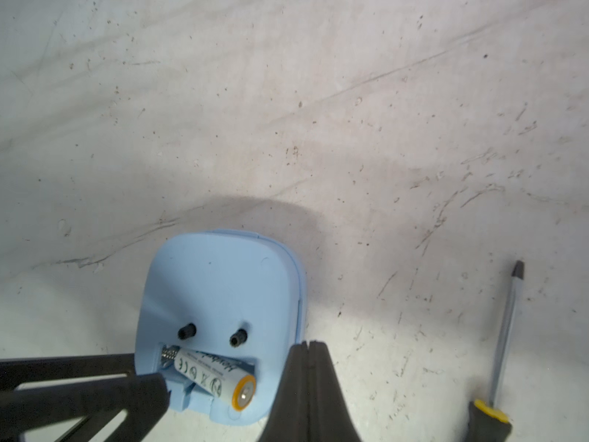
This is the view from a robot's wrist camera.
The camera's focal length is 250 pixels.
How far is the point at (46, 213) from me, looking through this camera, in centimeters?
22.7
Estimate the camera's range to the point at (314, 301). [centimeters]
16.2
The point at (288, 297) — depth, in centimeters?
12.7
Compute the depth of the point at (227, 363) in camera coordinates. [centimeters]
12.9
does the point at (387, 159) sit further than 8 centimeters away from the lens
Yep.
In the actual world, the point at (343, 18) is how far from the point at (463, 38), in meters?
0.084
